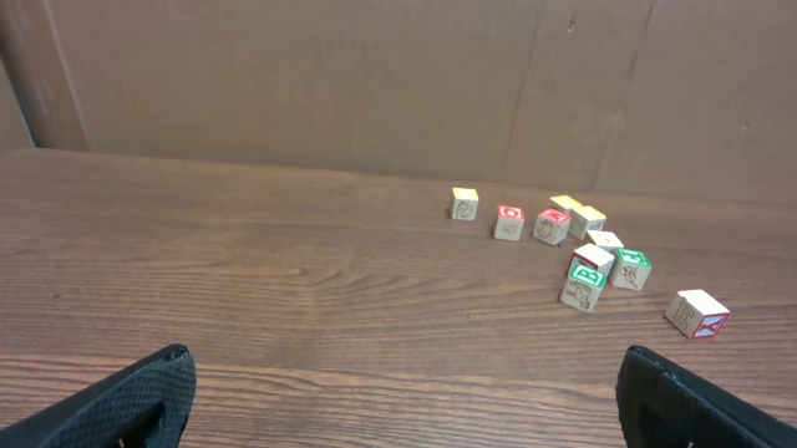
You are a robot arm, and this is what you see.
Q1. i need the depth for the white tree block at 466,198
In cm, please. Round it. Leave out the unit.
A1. 49

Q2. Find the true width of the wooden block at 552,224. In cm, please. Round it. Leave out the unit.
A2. 3

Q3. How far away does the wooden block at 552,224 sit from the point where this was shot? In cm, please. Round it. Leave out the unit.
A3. 47

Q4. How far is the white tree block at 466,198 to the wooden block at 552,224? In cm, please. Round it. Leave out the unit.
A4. 10

